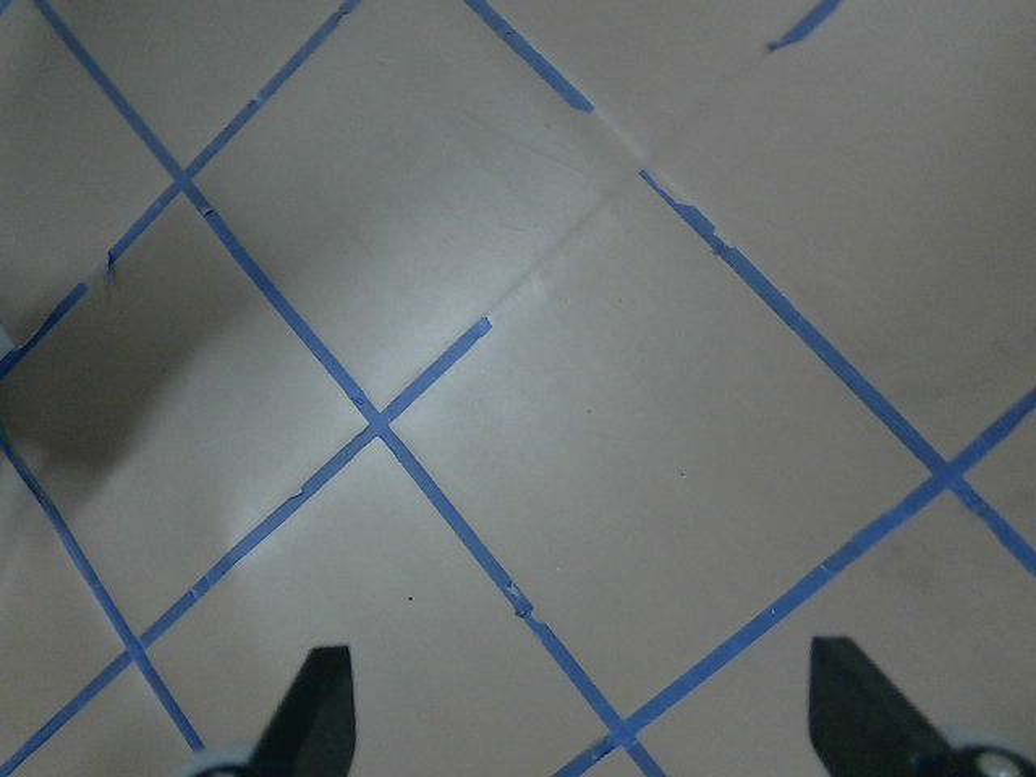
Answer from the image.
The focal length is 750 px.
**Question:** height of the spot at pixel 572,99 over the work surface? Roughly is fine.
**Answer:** 0 cm

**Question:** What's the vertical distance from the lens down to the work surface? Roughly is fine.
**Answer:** 47 cm

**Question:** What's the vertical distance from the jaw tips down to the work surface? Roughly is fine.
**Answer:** 31 cm

